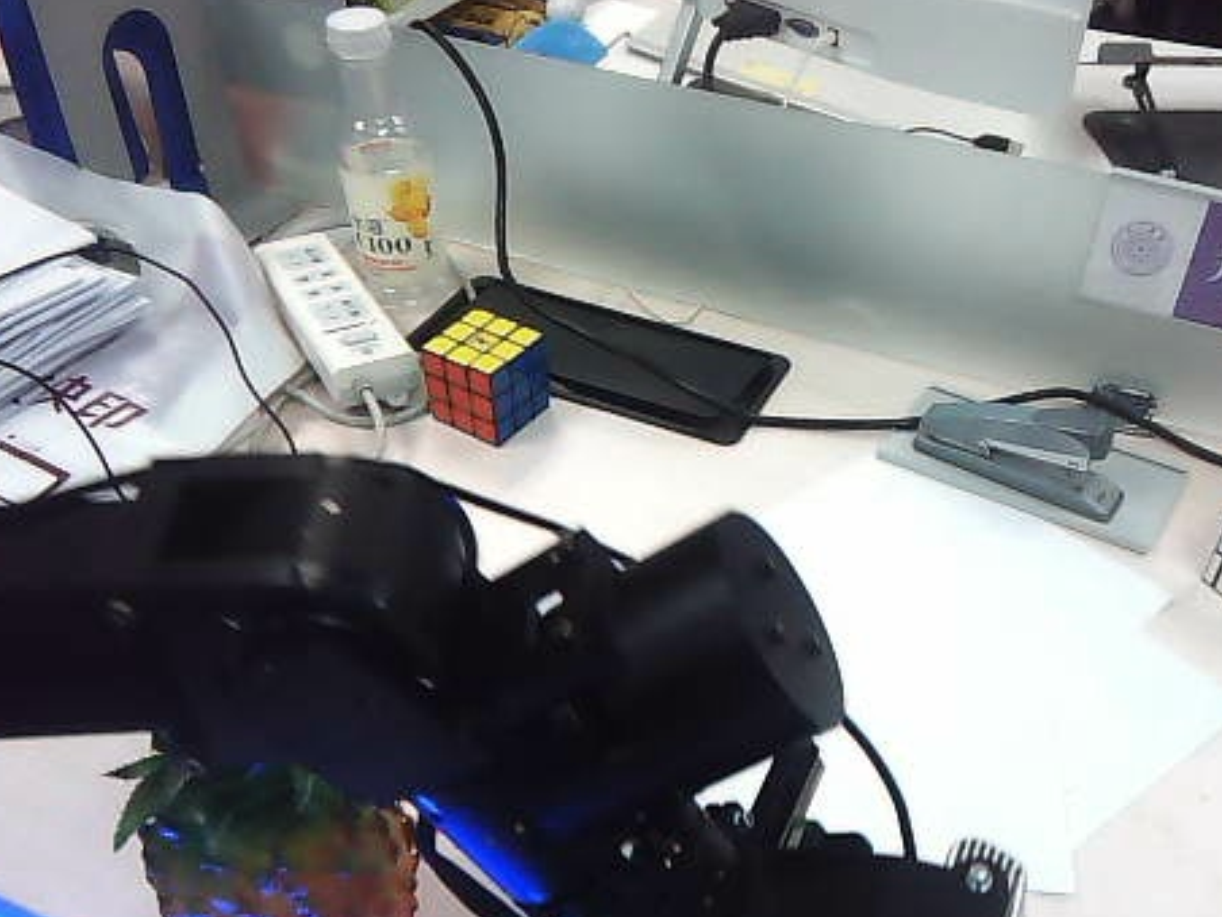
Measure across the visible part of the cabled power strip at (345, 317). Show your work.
True size ~ 6.1 cm
Endpoints: (301, 343), (374, 301)
Size in pixels = sqrt((374 - 301)**2 + (343 - 301)**2) = 84 px
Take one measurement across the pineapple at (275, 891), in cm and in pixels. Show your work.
True size ~ 10.4 cm
Endpoints: (150, 879), (413, 906)
Size in pixels = sqrt((413 - 150)**2 + (906 - 879)**2) = 264 px
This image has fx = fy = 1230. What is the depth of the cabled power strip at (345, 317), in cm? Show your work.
Distance = focal length * true size / size in pixels = 1230 * 6.1 / 84 = 89.3 cm
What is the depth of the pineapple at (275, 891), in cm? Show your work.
Distance = focal length * true size / size in pixels = 1230 * 10.4 / 264 = 48.5 cm
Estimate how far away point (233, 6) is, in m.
0.936
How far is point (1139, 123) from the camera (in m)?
1.034
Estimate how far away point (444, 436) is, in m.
0.821
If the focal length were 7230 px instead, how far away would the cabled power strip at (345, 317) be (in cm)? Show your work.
Distance = focal length * true size / size in pixels = 7230 * 6.1 / 84 = 525.0 cm
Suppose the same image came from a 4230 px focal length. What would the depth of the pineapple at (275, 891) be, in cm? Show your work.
Distance = focal length * true size / size in pixels = 4230 * 10.4 / 264 = 166.6 cm
